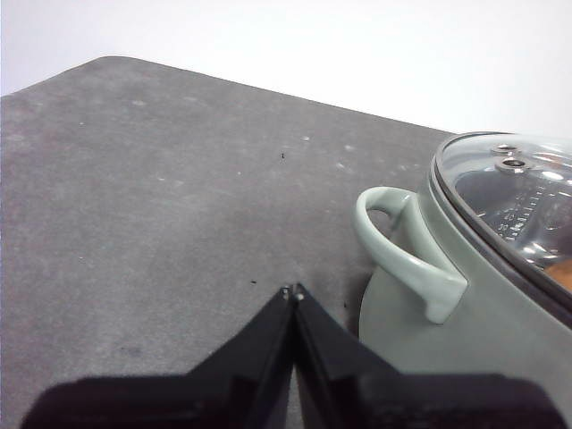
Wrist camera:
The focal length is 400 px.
* **the lid located at <509, 192> depth (from camera) (metres):** 0.276
* **est. distance the lid located at <509, 192> to the spot at pixel <382, 87> (metres):** 0.524
* **depth at the spot at pixel <63, 59> (metres):** 0.732
* **the spot at pixel <206, 40> camera distance (metres):** 0.716
* **the spot at pixel <382, 87> distance from viewpoint (metres):** 0.751
* **the spot at pixel <298, 225>-to-spot at pixel <358, 52> depth gap (metres):** 0.325
* **the spot at pixel <455, 133> camera distance (metres):** 0.787
* **the spot at pixel <147, 27> camera range (metres):** 0.706
